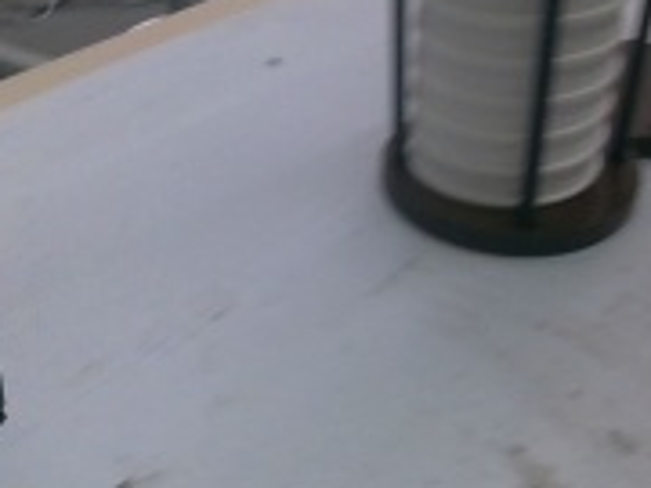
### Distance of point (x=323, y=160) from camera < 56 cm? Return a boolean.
true

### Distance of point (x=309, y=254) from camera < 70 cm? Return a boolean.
true

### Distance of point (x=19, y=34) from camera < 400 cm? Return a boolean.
true

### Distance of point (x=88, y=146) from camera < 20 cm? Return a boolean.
false

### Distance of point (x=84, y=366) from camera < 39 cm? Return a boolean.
true

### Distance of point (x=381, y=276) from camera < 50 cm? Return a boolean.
true

